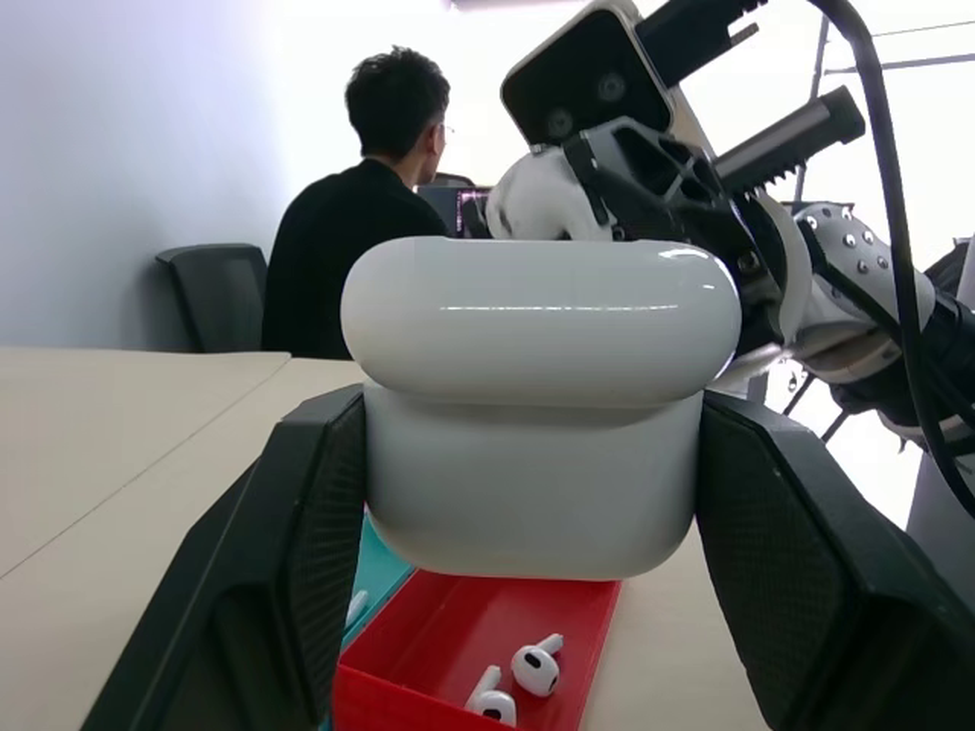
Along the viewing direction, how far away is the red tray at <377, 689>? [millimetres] Estimated at 225 millimetres.
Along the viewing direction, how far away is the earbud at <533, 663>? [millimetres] Estimated at 271 millimetres.
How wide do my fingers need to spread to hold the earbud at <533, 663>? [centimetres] I'd estimate 2.0 centimetres.
